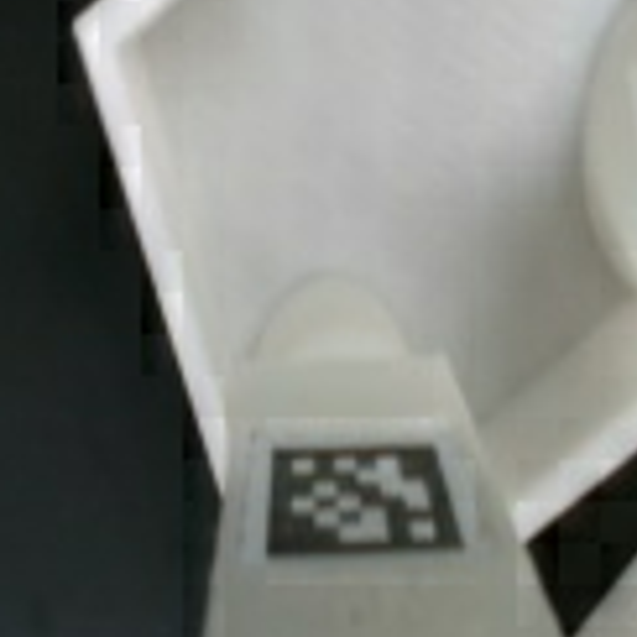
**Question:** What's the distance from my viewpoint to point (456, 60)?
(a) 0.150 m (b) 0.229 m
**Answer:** (a)

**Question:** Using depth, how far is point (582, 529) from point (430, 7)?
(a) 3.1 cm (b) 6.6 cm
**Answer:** (b)

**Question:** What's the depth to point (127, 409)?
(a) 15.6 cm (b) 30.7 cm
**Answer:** (a)

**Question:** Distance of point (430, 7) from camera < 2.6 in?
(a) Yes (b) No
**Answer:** (b)

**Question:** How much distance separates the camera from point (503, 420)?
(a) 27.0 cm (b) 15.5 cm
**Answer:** (b)

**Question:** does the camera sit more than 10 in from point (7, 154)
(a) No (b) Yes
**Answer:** (a)

